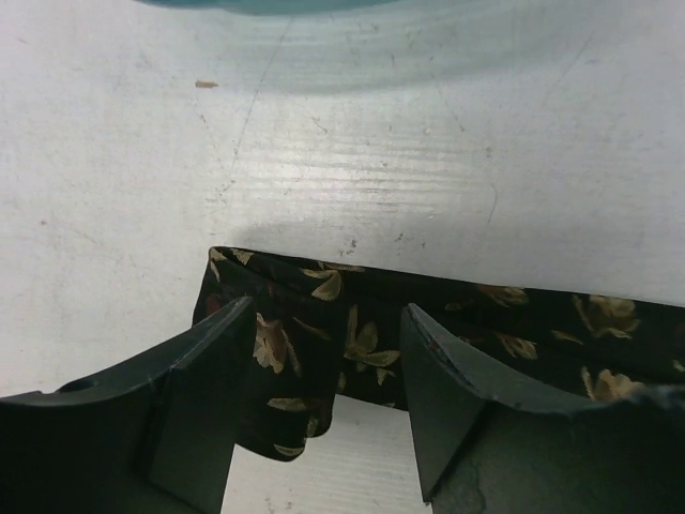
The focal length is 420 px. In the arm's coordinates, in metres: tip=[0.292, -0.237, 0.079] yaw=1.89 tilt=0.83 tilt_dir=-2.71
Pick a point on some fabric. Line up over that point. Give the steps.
Fabric: pixel (326, 342)
Going straight down, the gripper lands at: (331, 304)
Gap right in the image ≈ -0.002 m
Gap up in the image ≈ -0.015 m
Image right, in the arm's axes = (cos(yaw), sin(yaw)) = (cos(1.89), sin(1.89)) = (-0.314, 0.949)
Image up, in the arm's axes = (-sin(yaw), cos(yaw)) = (-0.949, -0.314)
Move = gap right × image right + gap up × image up = -0.002 × (-0.314, 0.949) + (-0.015) × (-0.949, -0.314) = (0.015, 0.003) m
Target = tip + move = (0.292, -0.237) + (0.015, 0.003) = (0.307, -0.234) m
Length of the move = √(0.015² + 0.003²) = 0.015 m
Already lined up (within 0.02 m)? 0.015 < 0.02, so yes
